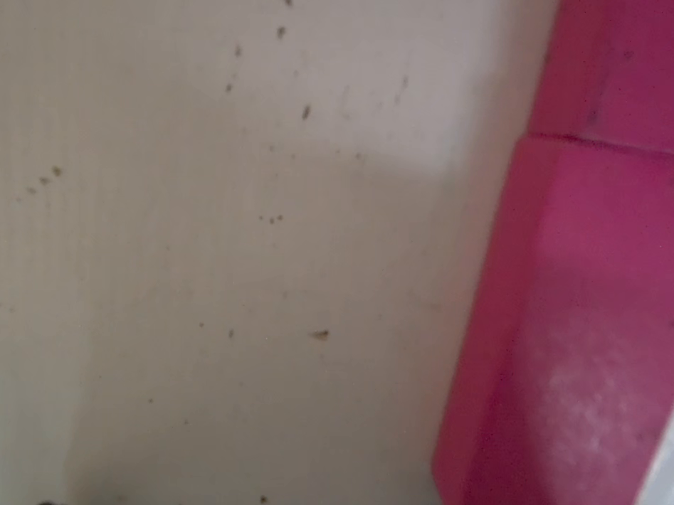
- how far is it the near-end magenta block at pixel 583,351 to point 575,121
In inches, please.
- 1.3 inches.
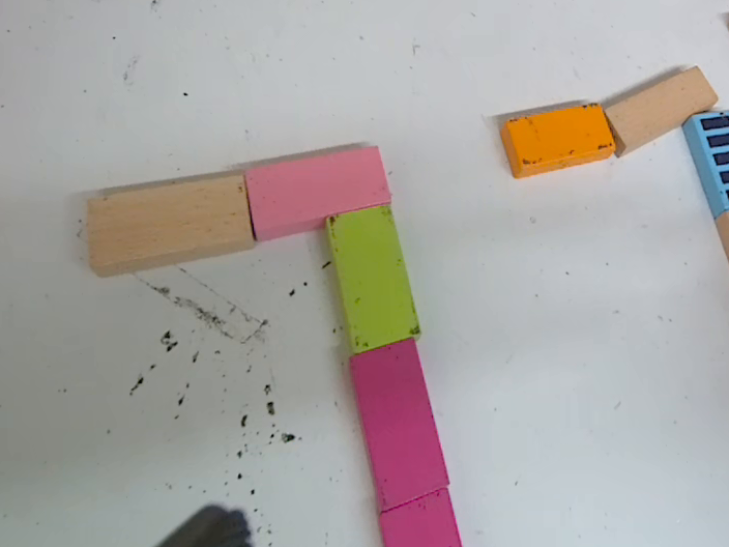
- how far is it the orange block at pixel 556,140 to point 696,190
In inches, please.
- 3.5 inches.
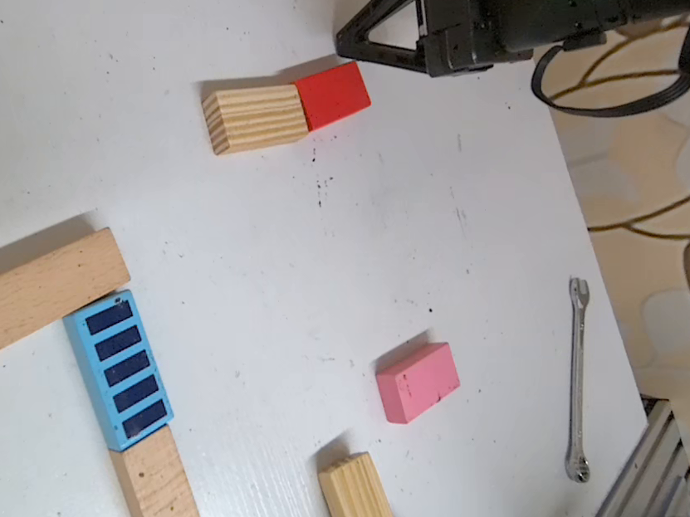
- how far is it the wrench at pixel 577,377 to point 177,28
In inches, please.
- 17.0 inches.
